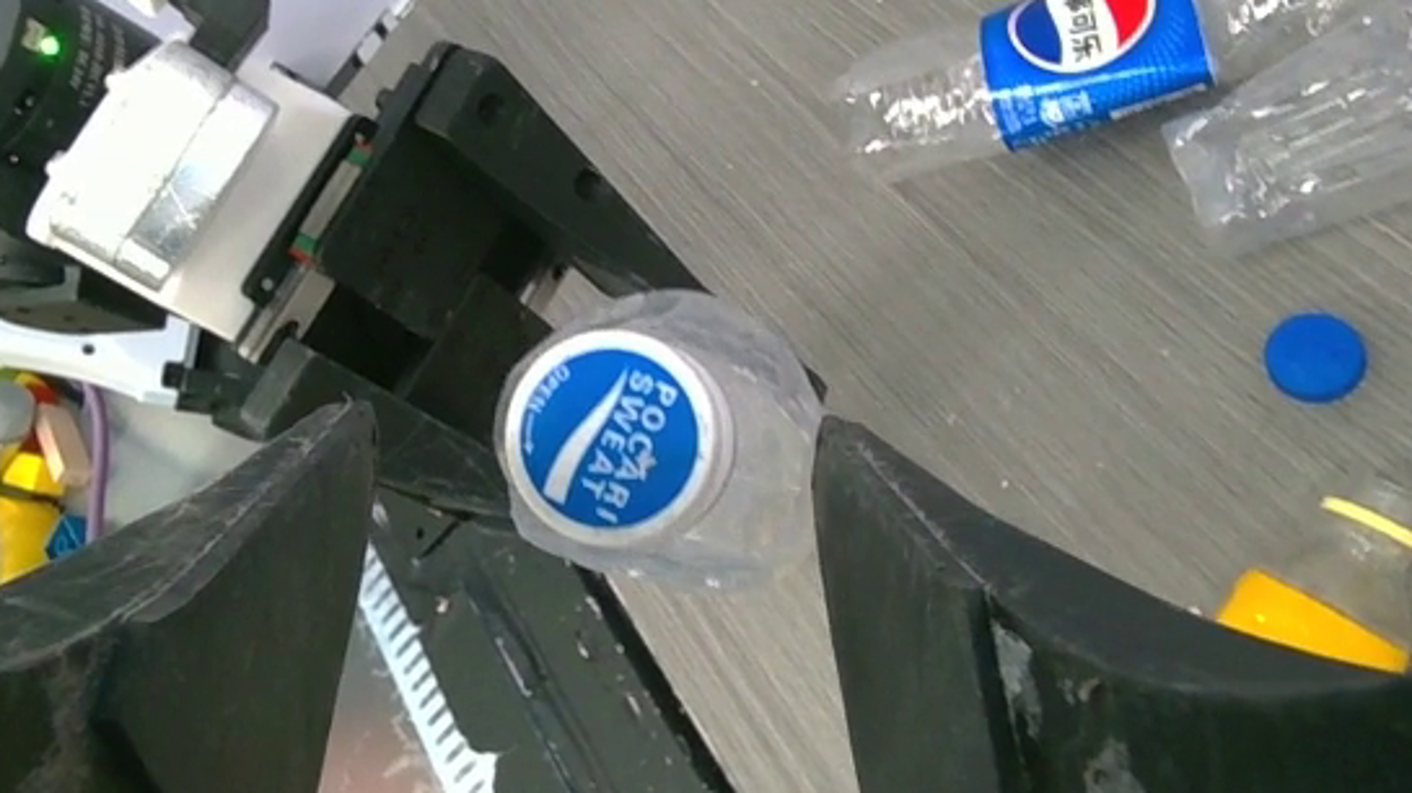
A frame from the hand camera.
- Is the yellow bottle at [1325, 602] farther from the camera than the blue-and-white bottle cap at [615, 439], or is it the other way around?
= yellow bottle
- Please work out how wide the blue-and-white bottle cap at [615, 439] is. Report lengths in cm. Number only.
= 2.9
